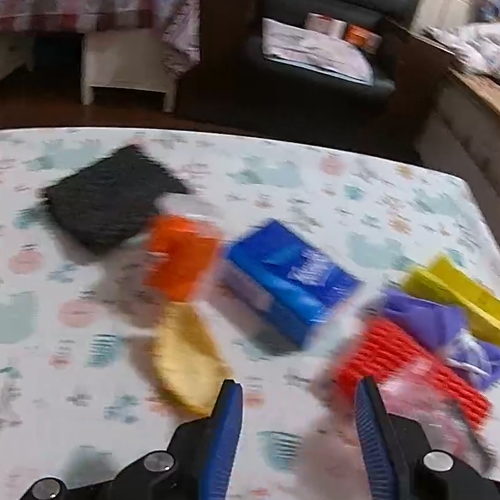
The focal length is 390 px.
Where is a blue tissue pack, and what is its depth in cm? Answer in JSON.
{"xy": [273, 271], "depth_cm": 21.9}
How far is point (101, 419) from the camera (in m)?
0.162
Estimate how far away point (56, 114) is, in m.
1.160
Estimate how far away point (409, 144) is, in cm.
138.9
